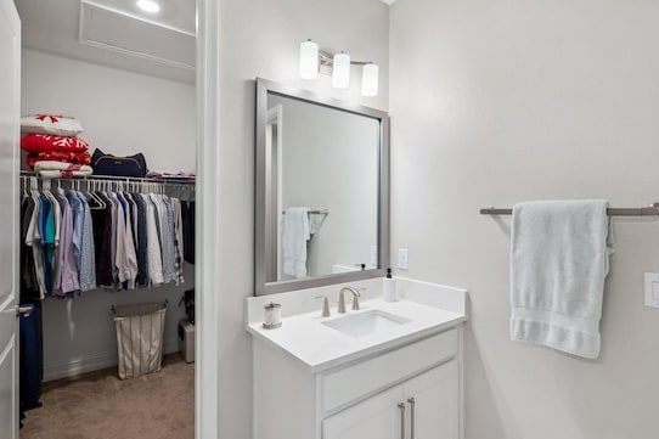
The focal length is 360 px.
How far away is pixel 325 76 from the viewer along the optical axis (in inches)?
72.6

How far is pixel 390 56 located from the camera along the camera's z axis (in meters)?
2.10

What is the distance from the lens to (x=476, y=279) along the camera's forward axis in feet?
5.59

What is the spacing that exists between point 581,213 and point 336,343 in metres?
1.03

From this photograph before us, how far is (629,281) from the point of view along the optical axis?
126 cm

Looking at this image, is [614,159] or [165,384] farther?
[165,384]

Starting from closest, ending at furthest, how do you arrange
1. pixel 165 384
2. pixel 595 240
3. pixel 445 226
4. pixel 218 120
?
pixel 595 240 < pixel 218 120 < pixel 445 226 < pixel 165 384

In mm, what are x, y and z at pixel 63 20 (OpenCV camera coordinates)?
(-1735, -1305, 2296)

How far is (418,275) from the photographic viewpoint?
1.97 meters

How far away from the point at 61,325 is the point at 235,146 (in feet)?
7.95

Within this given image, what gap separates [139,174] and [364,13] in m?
2.17

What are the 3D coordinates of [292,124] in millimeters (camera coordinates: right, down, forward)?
(-184, -474, 1758)

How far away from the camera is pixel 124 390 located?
8.58 feet

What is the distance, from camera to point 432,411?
1577mm

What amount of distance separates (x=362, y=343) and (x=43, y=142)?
2510 millimetres

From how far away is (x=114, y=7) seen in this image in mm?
2189

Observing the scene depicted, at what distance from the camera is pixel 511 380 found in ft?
5.21

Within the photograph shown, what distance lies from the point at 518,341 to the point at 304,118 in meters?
1.40

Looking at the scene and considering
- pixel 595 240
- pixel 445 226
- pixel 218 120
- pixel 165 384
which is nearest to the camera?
pixel 595 240

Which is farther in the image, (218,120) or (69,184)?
(69,184)

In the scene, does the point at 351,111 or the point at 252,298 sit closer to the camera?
the point at 252,298

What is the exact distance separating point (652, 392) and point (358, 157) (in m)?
1.55

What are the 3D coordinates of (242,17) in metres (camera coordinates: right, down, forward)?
(-0.39, -0.90, 1.56)
